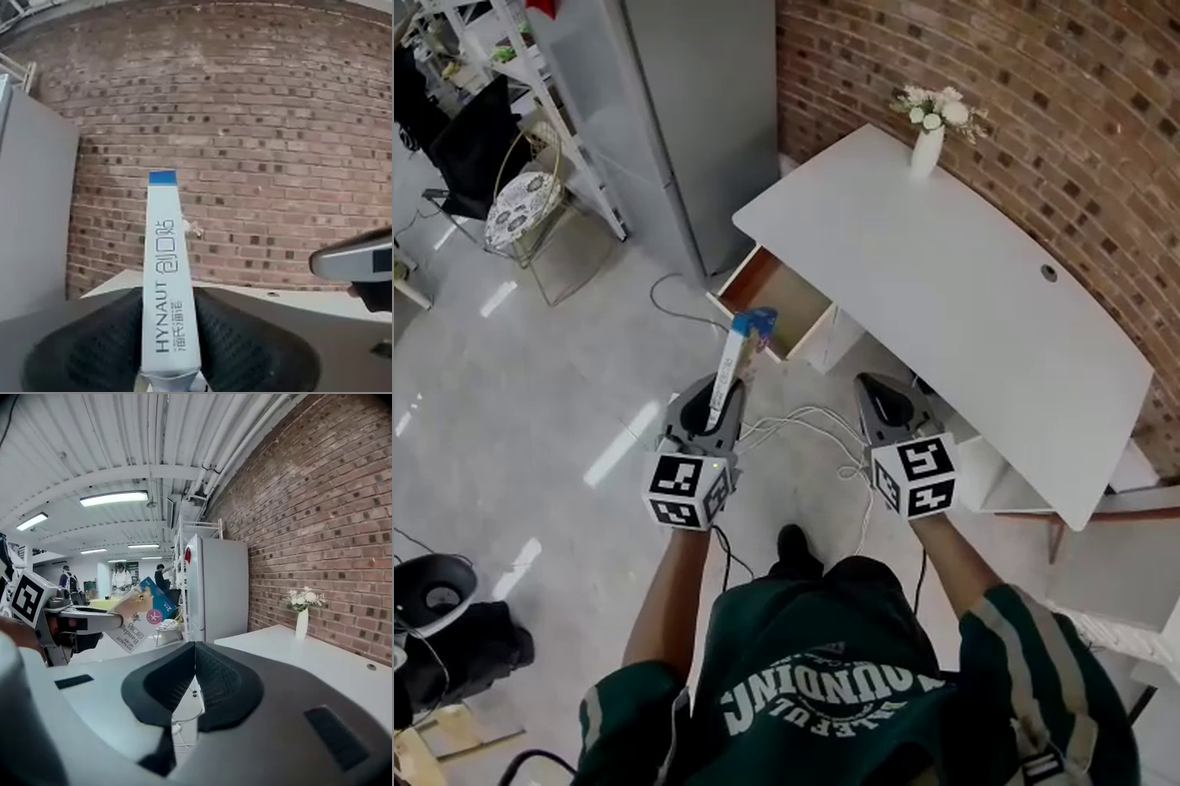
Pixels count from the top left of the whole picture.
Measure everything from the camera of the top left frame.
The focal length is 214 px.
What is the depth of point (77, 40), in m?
1.32
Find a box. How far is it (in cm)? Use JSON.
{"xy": [169, 281], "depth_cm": 10.2}
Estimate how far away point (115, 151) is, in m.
1.17
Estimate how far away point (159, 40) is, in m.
1.18
